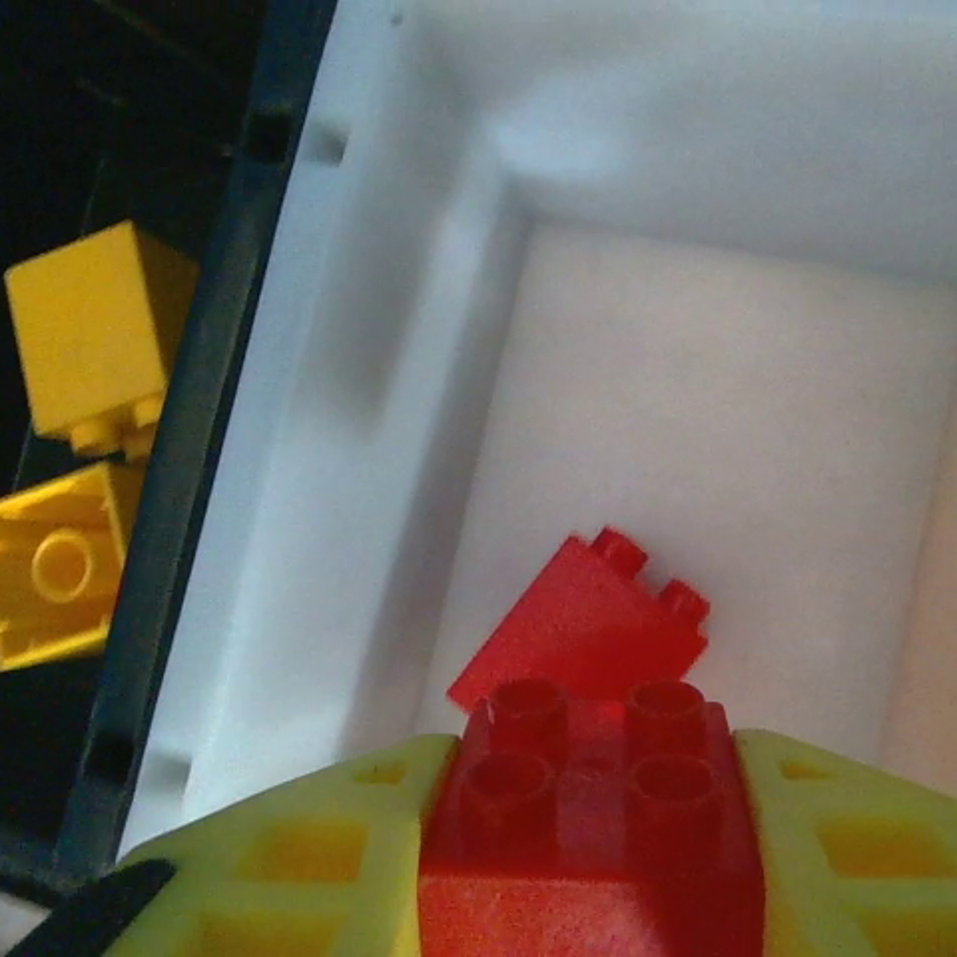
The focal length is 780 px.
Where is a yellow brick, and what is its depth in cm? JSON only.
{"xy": [102, 300], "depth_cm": 16.4}
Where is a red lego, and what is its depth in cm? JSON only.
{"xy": [589, 828], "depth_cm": 7.2}
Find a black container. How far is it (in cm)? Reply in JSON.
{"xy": [92, 114], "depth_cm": 17.7}
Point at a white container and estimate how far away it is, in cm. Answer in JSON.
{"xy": [798, 294], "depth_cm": 17.2}
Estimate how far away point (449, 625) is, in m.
0.177
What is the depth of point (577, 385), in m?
0.177
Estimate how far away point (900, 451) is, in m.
0.165
